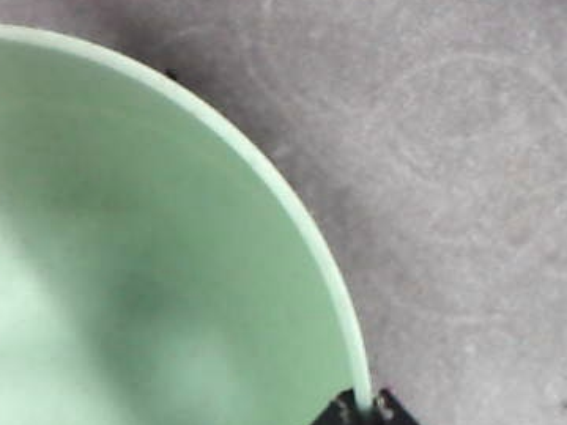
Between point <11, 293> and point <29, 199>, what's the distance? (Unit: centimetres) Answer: Looks like 2.5 cm.
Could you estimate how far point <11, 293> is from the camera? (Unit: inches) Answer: About 7.2 in from the camera.
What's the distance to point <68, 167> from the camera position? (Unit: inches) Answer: Depth: 6.6 in.
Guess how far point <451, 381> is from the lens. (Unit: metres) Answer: Roughly 0.200 m.
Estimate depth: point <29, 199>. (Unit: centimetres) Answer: It's roughly 17.4 cm from the lens.
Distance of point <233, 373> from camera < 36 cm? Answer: yes
